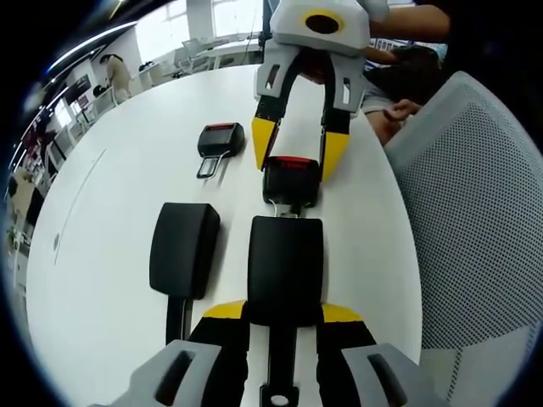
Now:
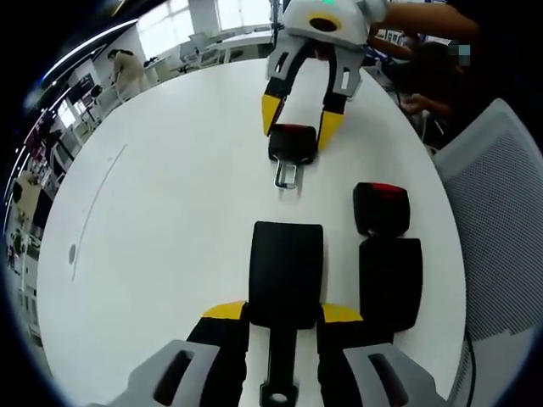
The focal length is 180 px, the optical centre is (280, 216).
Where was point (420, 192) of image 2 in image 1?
[358, 176]
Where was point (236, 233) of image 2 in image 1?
hidden
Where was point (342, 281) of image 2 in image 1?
[240, 261]
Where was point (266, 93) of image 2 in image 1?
moved
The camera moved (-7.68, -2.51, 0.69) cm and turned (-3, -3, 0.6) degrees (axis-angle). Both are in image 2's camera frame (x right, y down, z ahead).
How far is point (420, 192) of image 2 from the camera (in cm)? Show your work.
Same point in image 1: (358, 176)
Lens distortion: too large to triangulate
Depth ≈ 17.3 cm
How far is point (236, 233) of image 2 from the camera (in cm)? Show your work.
Same point in image 1: hidden, so can't triangulate
Depth ≈ 16.0 cm
